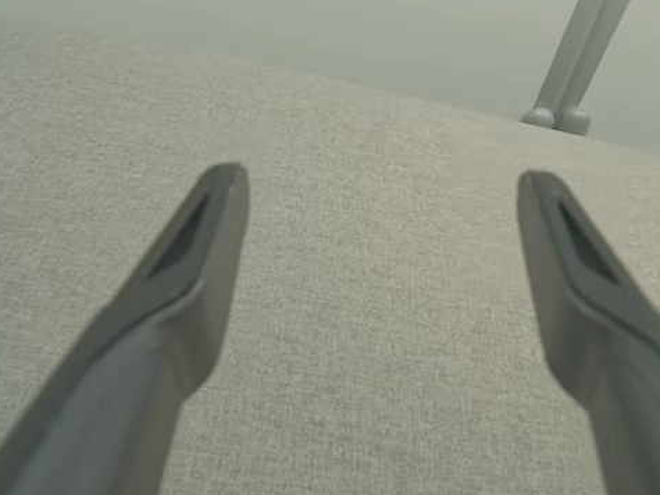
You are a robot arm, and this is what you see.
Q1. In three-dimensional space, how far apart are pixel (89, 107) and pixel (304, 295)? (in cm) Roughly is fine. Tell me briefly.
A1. From pixel (89, 107) to pixel (304, 295) it is 18 cm.

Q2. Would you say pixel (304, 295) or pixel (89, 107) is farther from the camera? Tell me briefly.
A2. Of pixel (304, 295) and pixel (89, 107), the more distant from the viewpoint is pixel (89, 107).

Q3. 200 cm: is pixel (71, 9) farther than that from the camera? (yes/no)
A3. no

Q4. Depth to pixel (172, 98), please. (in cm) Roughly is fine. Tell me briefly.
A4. Pixel (172, 98) sits 42 cm from the camera.

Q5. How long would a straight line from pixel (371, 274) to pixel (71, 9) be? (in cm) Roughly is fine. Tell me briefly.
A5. Measured in 3D, the distance from pixel (371, 274) to pixel (71, 9) is 59 cm.

